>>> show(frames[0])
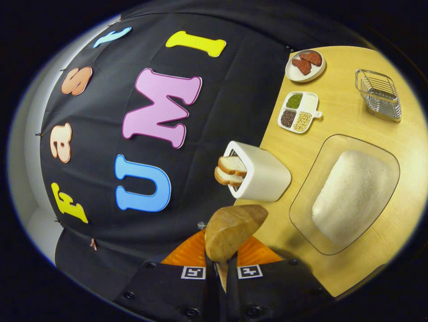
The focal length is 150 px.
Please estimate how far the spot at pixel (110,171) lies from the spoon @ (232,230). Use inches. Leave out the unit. 27.2
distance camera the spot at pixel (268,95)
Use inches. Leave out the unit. 23.5
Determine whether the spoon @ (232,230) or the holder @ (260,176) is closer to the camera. spoon
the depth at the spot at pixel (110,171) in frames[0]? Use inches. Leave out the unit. 21.6
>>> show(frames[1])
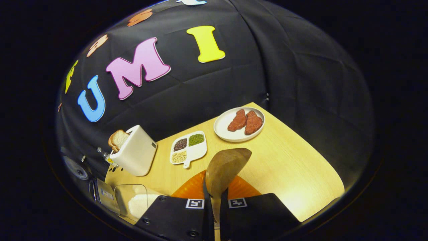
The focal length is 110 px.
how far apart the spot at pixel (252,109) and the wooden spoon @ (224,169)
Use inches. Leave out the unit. 15.2
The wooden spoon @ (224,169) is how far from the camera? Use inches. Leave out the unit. 3.2
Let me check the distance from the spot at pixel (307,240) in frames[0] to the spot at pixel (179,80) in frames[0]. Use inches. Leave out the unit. 30.3
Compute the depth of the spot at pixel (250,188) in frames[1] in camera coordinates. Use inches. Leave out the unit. 3.3
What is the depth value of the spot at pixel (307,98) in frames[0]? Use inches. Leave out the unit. 13.3
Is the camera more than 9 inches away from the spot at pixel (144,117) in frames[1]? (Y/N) Y.
